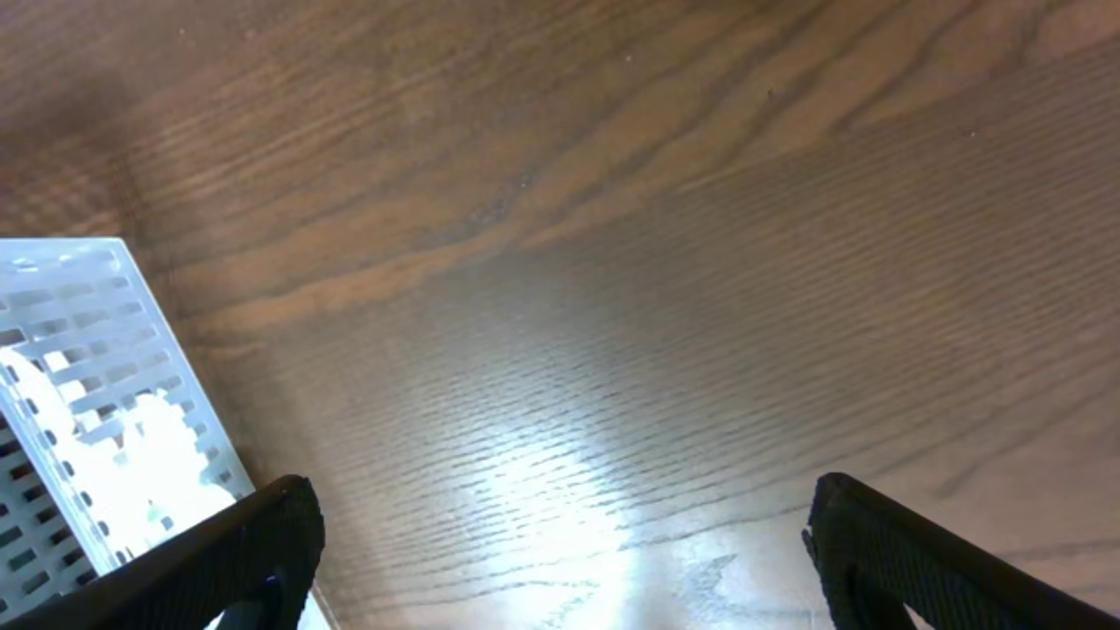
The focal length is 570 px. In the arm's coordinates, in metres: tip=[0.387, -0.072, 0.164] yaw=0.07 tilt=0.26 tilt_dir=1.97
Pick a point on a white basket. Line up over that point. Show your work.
White basket: pixel (102, 399)
Where the gripper would land: (589, 319)
Offset right in the picture ≈ -0.208 m
Offset up in the picture ≈ -0.030 m
Picture right, in the arm's axes = (cos(yaw), sin(yaw)) = (cos(0.07), sin(0.07)) = (0.998, 0.070)
Picture up, in the arm's axes = (-sin(yaw), cos(yaw)) = (-0.070, 0.998)
Move = offset right × picture right + offset up × picture up = -0.208 × (0.998, 0.070) + (-0.030) × (-0.070, 0.998) = (-0.205, -0.044) m
New position = tip + move = (0.387, -0.072) + (-0.205, -0.044) = (0.182, -0.116) m
Length of the move = √((-0.205)² + (-0.044)²) = 0.210 m
Lined up to begin with (within 0.02 m)? 0.210 ≥ 0.02, so no
